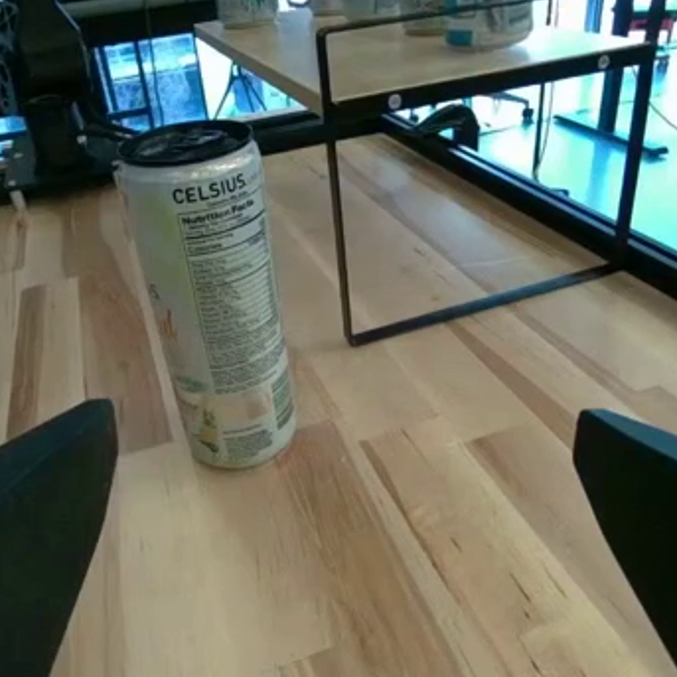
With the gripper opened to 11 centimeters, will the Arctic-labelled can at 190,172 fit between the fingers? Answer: yes
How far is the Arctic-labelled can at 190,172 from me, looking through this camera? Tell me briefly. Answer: The depth is 23.4 centimeters.
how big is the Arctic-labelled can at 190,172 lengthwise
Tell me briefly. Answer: Approximately 15.8 centimeters.
